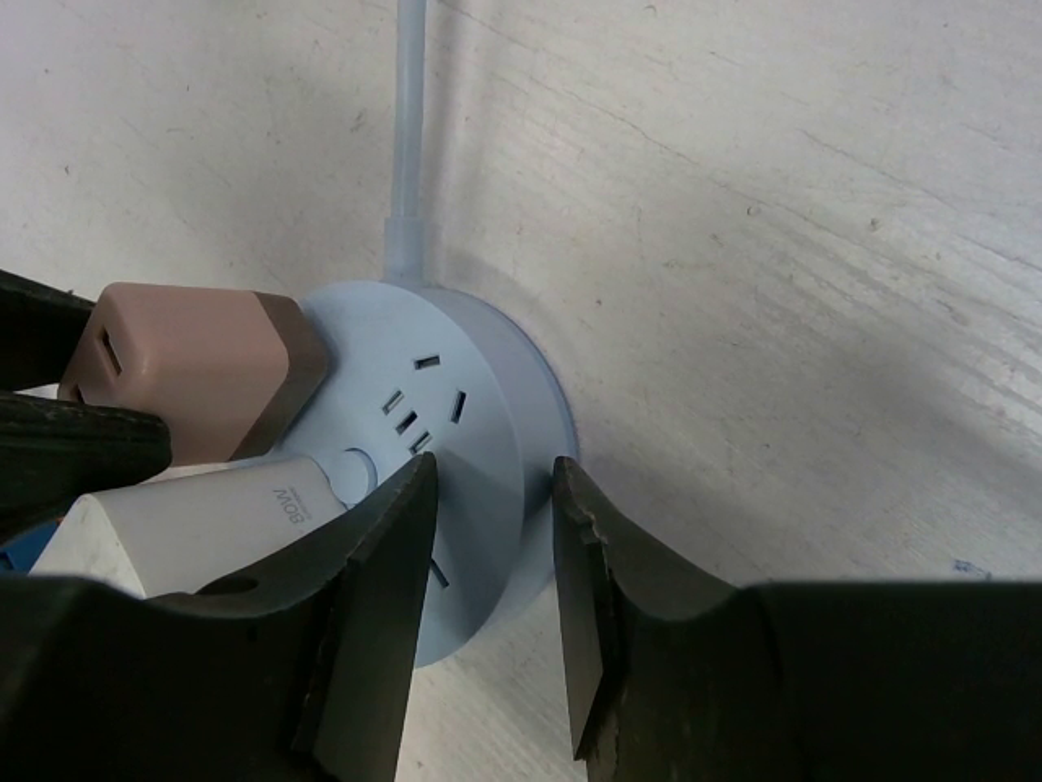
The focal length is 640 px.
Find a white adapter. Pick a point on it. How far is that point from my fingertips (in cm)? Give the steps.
Where the fingertips would meet: pixel (494, 471), depth ≈ 14.9 cm
White adapter: pixel (435, 375), depth ≈ 14.9 cm
Forward = object depth - fingertip depth = 14.9 - 14.9 = 0.0 cm
Right of the fingertips ≈ -1.4 cm
Down from the fingertips ≈ -2.2 cm
Total distance = √(forward² + right² + down²) = √(0.0² + (-1.4)² + (-2.2)²) = 2.6 cm
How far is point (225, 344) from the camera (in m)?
0.14
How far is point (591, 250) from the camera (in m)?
0.16
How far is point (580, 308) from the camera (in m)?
0.16
